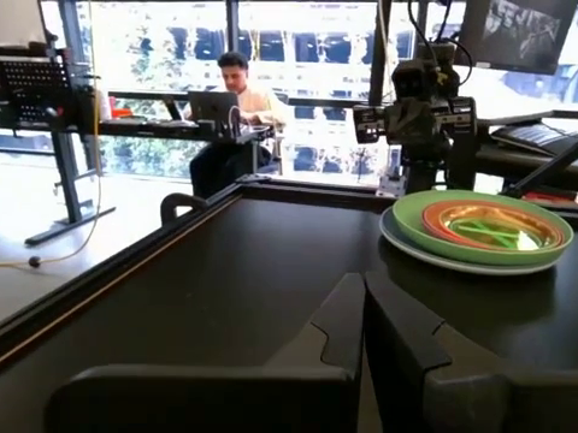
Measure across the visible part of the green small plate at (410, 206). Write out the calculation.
Actual size: about 23.1 cm
Opposite edges: (394, 215), (570, 242)
Size in pixels = sqrt((570 - 394)^2 + (242 - 215)^2) = 178 px
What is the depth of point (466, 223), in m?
0.594
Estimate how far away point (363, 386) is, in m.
0.316
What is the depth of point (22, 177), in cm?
365.1
